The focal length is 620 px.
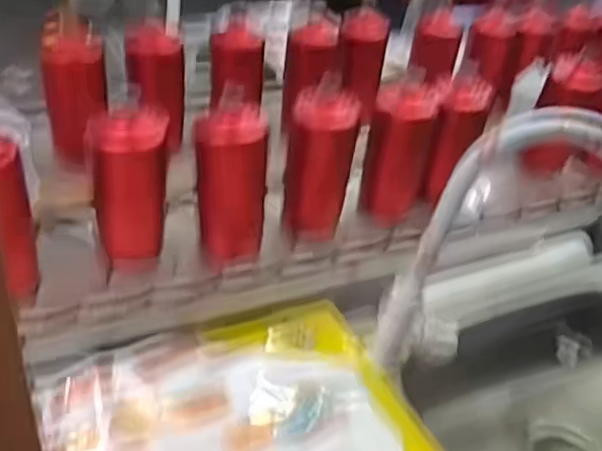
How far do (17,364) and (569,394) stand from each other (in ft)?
2.29

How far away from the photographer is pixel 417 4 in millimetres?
1548

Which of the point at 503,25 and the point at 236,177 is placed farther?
the point at 503,25

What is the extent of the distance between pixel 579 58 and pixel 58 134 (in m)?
0.79

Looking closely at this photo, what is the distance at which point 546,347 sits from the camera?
0.80 m

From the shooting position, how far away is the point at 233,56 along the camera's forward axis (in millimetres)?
953

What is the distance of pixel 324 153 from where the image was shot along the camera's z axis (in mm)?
763

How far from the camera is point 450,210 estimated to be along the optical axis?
0.58 m

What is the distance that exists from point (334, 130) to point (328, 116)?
0.02 meters

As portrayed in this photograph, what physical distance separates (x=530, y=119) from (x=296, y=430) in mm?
348

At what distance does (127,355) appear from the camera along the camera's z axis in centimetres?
61.7

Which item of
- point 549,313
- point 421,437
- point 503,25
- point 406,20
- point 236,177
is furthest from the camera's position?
point 406,20

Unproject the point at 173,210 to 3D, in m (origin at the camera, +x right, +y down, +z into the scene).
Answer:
(-0.168, -0.019, 0.822)

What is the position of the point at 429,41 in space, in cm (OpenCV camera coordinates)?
(23.0, -32.9, 111.1)

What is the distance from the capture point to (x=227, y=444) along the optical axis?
1.790 feet

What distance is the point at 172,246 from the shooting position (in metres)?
0.75

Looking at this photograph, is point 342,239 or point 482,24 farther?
point 482,24

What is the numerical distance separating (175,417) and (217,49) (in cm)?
60.3

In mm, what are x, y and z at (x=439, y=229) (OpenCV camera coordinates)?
(131, 3, 589)

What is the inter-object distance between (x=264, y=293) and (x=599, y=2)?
6.546 feet

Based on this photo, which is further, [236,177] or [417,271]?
[236,177]

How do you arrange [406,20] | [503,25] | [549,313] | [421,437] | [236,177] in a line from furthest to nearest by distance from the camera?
[406,20], [503,25], [549,313], [236,177], [421,437]

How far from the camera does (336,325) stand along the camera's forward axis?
70.7 cm
